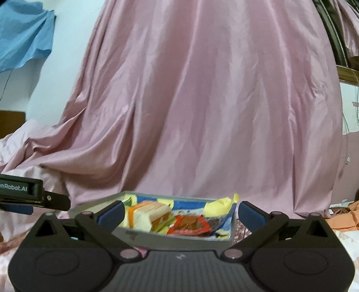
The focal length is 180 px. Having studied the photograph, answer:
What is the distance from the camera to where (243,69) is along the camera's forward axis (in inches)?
19.77

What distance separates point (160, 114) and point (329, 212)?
0.714 metres

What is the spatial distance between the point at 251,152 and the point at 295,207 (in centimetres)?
26.2

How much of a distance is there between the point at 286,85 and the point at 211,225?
0.567 metres

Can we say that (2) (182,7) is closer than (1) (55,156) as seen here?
No

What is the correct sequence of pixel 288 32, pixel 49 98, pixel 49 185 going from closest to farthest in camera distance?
pixel 49 185 → pixel 288 32 → pixel 49 98

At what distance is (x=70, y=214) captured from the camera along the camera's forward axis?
0.314 m

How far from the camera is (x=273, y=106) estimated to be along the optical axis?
0.524 meters

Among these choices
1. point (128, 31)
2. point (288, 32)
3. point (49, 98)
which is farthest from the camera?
point (49, 98)

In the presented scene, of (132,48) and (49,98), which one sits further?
(49,98)

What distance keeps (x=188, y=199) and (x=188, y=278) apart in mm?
477

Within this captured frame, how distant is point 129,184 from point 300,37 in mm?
859

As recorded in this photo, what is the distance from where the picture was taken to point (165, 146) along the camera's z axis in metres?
0.650

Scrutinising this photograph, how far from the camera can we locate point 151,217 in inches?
11.86

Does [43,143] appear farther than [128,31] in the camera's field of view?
No

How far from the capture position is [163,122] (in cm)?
65.9

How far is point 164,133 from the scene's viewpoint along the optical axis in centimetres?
66.2

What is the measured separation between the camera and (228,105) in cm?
53.0

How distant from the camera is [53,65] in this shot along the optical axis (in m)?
0.991

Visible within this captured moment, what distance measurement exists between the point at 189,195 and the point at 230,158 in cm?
19.0

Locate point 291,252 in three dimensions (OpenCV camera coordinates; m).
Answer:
(0.041, 0.038, 0.045)

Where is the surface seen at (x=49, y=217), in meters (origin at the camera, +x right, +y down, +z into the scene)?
(-0.066, 0.035, 0.066)

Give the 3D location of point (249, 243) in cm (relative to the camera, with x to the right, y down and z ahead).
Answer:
(2.8, 3.8, 5.8)
